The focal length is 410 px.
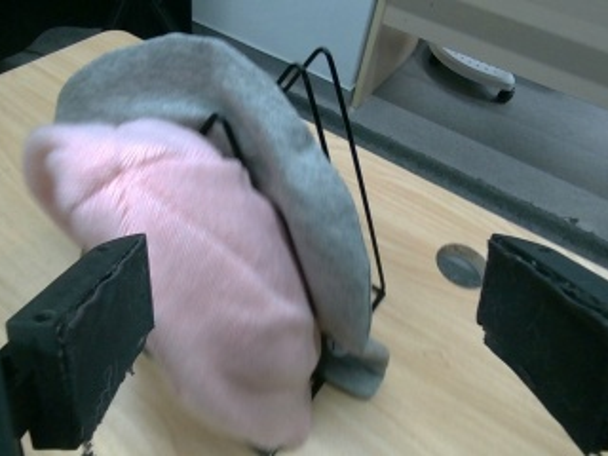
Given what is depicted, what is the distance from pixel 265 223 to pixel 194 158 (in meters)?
0.041

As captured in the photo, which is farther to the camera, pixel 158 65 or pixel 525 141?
pixel 525 141

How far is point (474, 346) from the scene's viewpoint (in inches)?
13.08

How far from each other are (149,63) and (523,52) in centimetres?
124.3

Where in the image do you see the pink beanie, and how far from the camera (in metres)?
(202, 285), 0.139 metres

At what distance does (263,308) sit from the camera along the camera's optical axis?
156 mm

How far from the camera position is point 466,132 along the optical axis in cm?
152.9

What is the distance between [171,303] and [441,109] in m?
1.647

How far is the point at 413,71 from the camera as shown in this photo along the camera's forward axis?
175.5 cm

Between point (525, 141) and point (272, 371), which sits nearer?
point (272, 371)

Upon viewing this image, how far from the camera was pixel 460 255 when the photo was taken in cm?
39.5

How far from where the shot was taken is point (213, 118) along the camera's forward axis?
0.617 ft

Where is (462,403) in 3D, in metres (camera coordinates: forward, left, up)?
(0.302, -0.113, -0.126)

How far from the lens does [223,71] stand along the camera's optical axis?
176 mm

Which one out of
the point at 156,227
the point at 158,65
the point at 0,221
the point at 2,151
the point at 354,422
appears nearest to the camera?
the point at 156,227

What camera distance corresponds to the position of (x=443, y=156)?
1422 millimetres

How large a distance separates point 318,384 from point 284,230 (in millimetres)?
151

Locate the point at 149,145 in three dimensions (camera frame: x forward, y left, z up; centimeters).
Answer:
(13.7, 5.3, 2.8)
